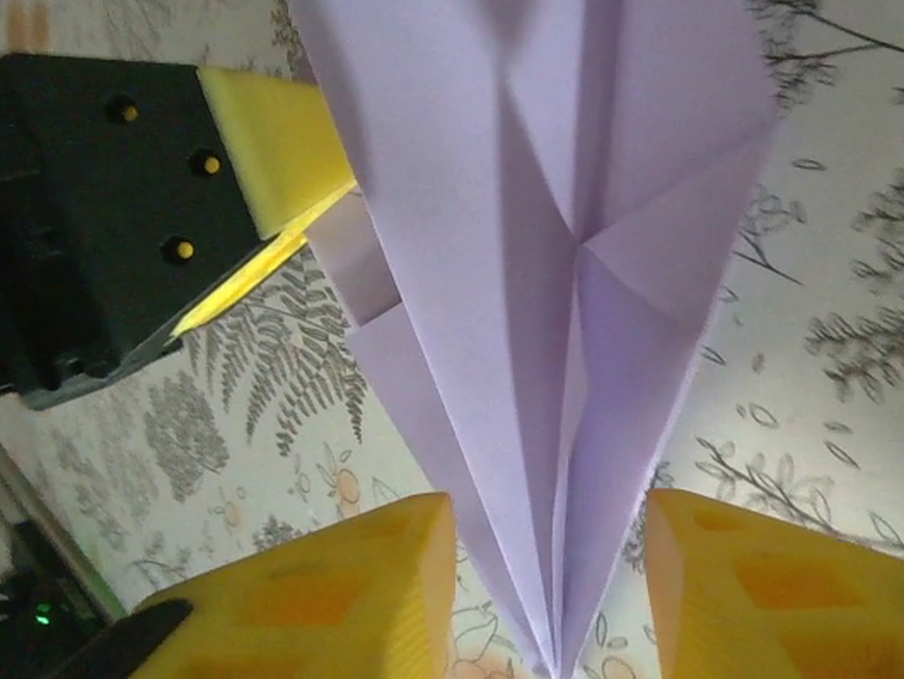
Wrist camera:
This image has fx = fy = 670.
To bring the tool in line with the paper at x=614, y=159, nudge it right.
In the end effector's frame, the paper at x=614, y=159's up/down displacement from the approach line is 3.7 centimetres up.
